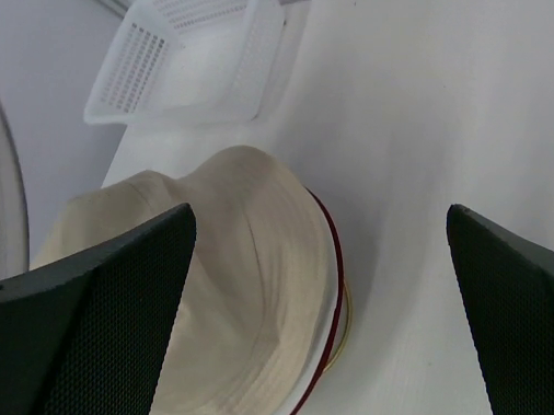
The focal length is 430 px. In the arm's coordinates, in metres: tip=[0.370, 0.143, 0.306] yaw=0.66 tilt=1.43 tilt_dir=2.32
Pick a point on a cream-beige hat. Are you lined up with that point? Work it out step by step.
Cream-beige hat: pixel (256, 286)
Spot straight below the gripper: (503, 321)
Error right in the picture ≈ -0.125 m
Error up in the picture ≈ 0.011 m
Picture right, in the arm's axes = (cos(yaw), sin(yaw)) = (cos(0.66), sin(0.66)) = (0.790, 0.613)
Picture up, in the arm's axes = (-sin(yaw), cos(yaw)) = (-0.613, 0.790)
Move = error right * picture right + error up * picture up = -0.125 * (0.790, 0.613) + 0.011 * (-0.613, 0.790) = (-0.105, -0.068) m
New position = tip + move = (0.370, 0.143) + (-0.105, -0.068) = (0.265, 0.075) m
Length of the move = sqrt((-0.105)^2 + (-0.068)^2) = 0.125 m
Lined up (within 0.02 m)? 0.125 >= 0.02, so no
